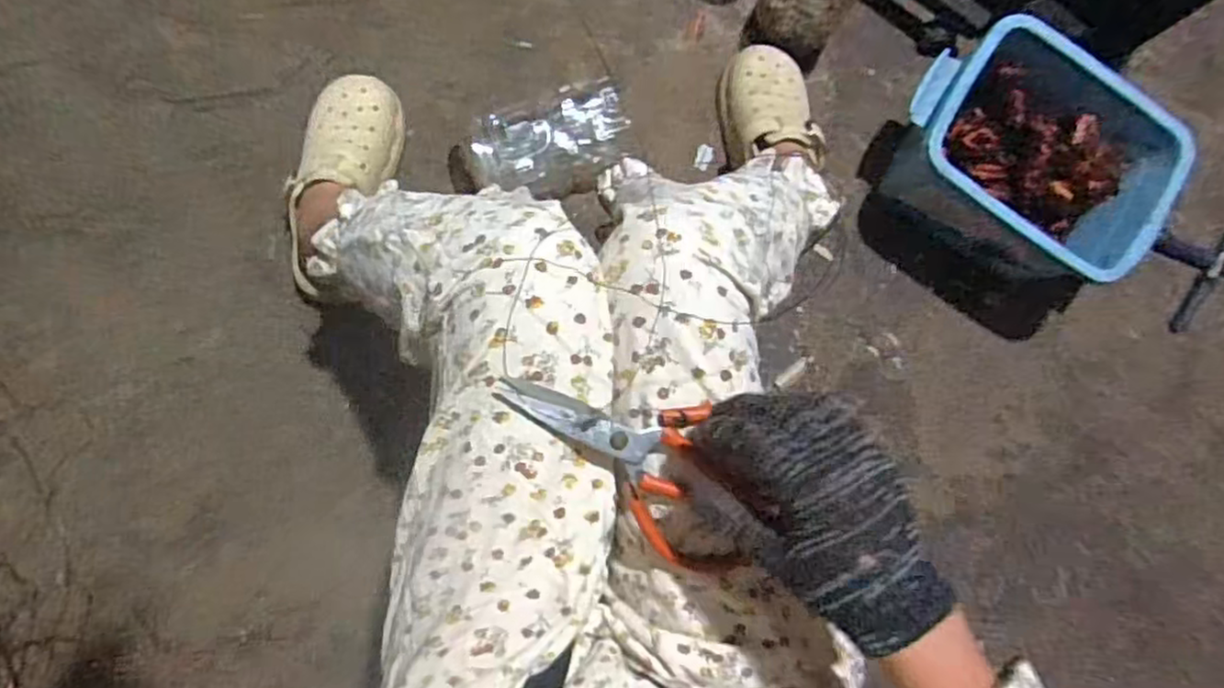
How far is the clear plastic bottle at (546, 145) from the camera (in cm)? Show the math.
Edge pixels: (469, 174), (629, 120)
Real span ≈ 19.9 cm
Apparent span = √((629 − 469)² + (174 − 120)²) = 169 px
Focal length ≈ 700 px
Depth = focal length × real span / apparent span = 700 × 19.9 / 169 = 82.4 cm
